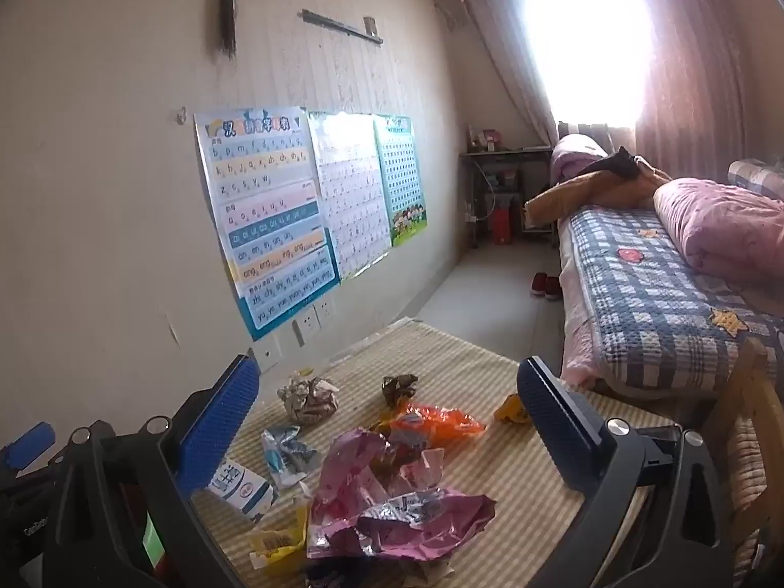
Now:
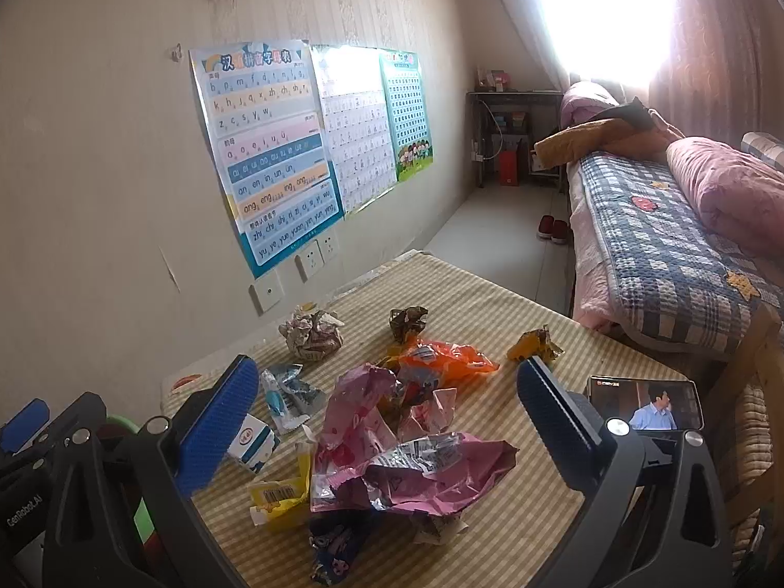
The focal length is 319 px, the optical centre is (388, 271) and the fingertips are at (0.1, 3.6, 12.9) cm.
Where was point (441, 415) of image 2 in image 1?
[429, 473]
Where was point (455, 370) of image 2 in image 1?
[443, 432]
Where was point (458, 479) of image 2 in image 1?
[442, 529]
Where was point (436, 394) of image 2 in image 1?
[424, 454]
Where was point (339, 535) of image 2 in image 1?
[334, 579]
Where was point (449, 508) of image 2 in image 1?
[433, 554]
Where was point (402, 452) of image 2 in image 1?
[391, 506]
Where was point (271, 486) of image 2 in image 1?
[270, 535]
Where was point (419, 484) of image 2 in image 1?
[407, 533]
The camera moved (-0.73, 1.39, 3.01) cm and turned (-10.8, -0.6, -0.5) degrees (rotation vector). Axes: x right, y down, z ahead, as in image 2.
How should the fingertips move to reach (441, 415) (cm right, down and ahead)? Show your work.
In image 1: (429, 473)
Lens distortion: too large to triangulate
Estimated depth ≈ 28.0 cm
Right of the camera ≈ 5.1 cm
Down from the camera ≈ 13.8 cm
Offset = (right, down, depth) - fingertips = (5.1, 13.8, 28.0) - (0.1, 3.6, 12.9) = (5.0, 10.2, 15.1) cm
Between the fingers? no
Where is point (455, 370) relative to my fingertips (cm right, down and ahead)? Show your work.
In image 1: (443, 432)
Lens distortion: too large to triangulate
Estimated depth ≈ 32.8 cm
Right of the camera ≈ 7.3 cm
Down from the camera ≈ 10.7 cm
Offset = (right, down, depth) - fingertips = (7.3, 10.7, 32.8) - (0.1, 3.6, 12.9) = (7.2, 7.1, 19.9) cm
Between the fingers? no
